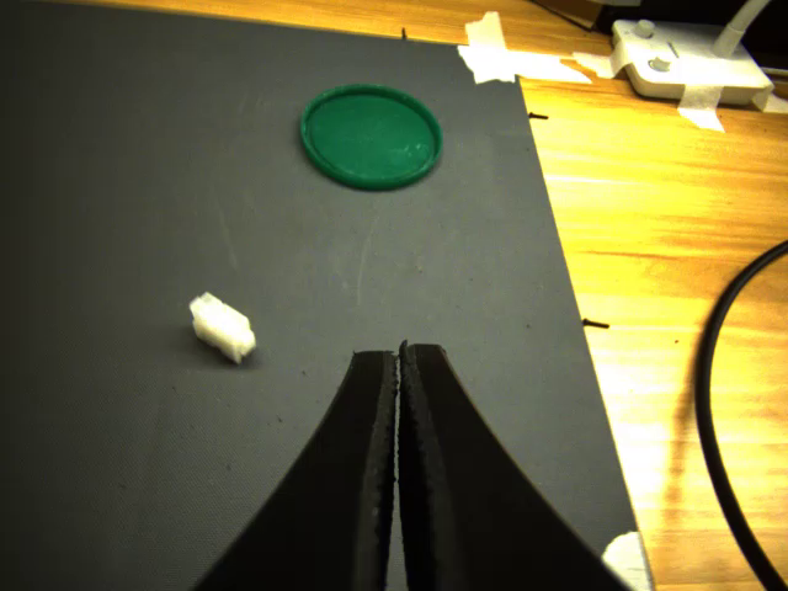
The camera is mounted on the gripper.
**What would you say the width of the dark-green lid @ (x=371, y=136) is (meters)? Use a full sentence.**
The real-world width of the dark-green lid @ (x=371, y=136) is close to 0.077 m.

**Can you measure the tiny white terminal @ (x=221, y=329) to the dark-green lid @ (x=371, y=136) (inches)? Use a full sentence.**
The vector from the tiny white terminal @ (x=221, y=329) to the dark-green lid @ (x=371, y=136) has a length of 6.5 in.

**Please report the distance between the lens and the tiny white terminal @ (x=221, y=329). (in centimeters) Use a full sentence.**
In this image, the depth of the tiny white terminal @ (x=221, y=329) is roughly 30.4 cm.

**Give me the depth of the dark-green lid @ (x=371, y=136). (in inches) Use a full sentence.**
The camera is separated from the dark-green lid @ (x=371, y=136) by 16.6 in.

